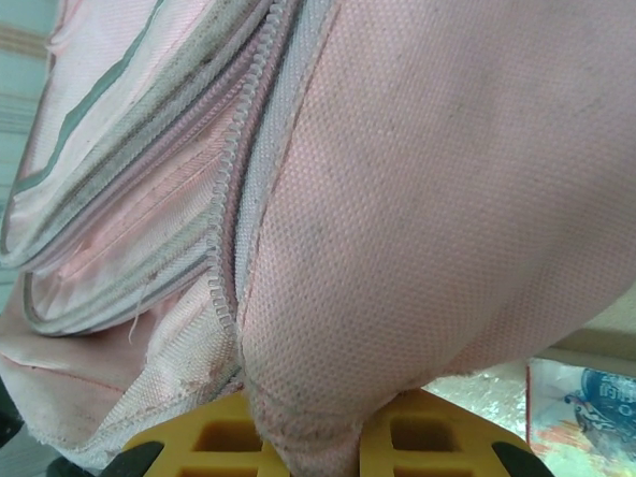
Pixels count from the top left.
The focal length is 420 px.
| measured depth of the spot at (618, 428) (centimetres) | 14.2 |
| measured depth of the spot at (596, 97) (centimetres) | 5.9 |
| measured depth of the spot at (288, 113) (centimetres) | 5.8 |
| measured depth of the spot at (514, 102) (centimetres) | 6.0 |
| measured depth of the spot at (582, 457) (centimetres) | 15.0 |
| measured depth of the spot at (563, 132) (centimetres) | 6.0 |
